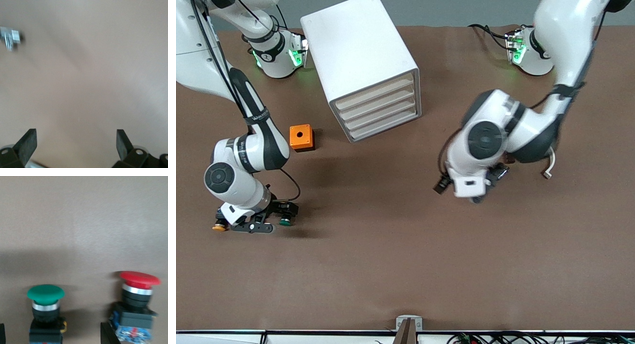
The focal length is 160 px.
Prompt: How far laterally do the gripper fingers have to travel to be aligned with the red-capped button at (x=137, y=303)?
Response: It comes to 3.3 in right.

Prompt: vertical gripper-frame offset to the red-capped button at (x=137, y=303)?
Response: Shift 0.9 in up to line up.

